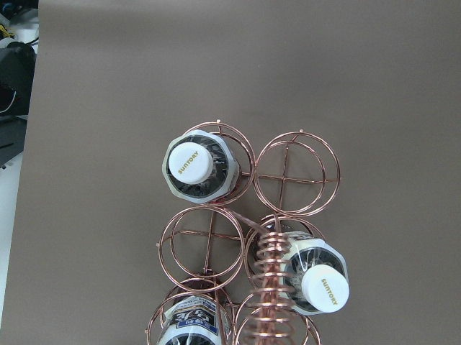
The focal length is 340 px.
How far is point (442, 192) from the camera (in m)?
0.447
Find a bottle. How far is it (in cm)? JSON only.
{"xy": [200, 169], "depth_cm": 23.7}
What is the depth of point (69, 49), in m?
0.469
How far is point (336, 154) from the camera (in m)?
0.453
